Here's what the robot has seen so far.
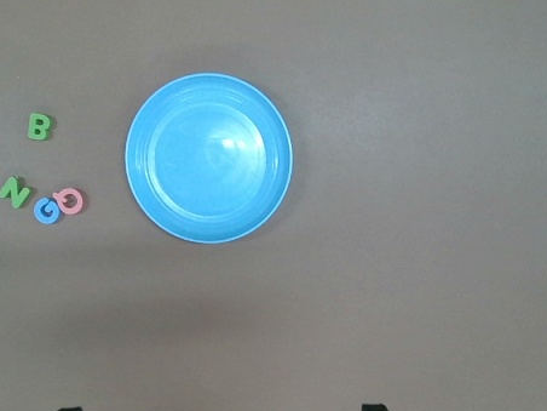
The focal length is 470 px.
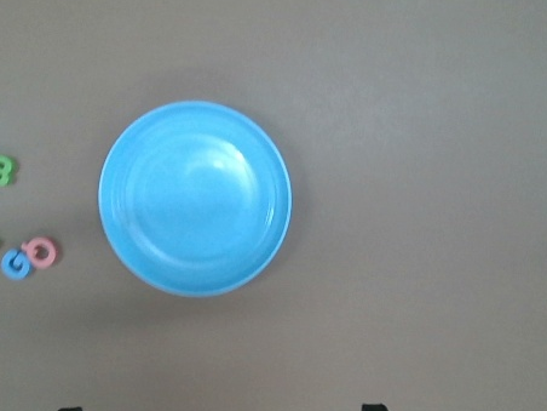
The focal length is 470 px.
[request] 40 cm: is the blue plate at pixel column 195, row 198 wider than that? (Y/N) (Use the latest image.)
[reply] N.
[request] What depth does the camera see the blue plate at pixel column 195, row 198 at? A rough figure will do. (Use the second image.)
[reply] Approximately 50 cm.
